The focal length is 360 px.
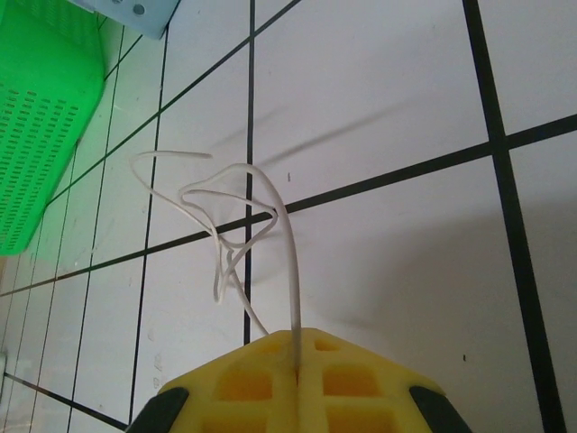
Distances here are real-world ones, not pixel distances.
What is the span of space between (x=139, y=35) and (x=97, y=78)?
0.231 ft

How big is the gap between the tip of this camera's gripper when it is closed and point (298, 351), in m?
0.017

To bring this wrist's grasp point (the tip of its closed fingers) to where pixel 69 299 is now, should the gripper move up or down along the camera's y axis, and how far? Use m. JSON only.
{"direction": "down", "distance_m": 0.035}

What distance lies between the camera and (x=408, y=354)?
9.8 cm

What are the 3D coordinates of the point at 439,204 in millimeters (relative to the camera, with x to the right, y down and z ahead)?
(43, -4, 100)

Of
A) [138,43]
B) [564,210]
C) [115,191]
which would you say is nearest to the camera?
[564,210]

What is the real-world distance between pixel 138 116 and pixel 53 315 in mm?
209

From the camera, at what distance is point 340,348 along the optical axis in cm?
8.0

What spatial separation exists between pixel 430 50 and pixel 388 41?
0.018 metres

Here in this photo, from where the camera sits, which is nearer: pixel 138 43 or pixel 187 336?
pixel 187 336

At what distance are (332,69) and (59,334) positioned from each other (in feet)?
1.063

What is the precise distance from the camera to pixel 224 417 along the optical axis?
59mm

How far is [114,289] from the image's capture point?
0.809 feet

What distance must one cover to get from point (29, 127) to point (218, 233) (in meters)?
0.287

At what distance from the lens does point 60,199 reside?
0.399m

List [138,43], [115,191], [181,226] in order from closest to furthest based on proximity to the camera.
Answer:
[181,226], [115,191], [138,43]

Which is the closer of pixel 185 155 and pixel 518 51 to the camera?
pixel 518 51

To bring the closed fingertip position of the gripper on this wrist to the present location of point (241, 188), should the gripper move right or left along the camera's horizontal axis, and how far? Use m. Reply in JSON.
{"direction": "left", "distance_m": 0.024}

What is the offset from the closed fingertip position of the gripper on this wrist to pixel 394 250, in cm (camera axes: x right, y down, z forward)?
(3.0, -2.5, 1.4)

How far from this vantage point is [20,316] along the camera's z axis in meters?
0.430

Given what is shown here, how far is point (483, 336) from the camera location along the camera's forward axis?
8.6cm

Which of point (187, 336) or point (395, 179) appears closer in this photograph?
point (395, 179)

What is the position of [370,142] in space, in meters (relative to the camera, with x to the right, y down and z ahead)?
(0.028, -0.026, 0.120)

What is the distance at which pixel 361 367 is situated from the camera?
71 millimetres

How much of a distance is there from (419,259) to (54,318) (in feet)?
1.162

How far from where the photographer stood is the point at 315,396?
0.061 m

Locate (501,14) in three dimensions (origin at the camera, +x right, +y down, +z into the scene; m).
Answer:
(0.059, -0.057, 0.098)
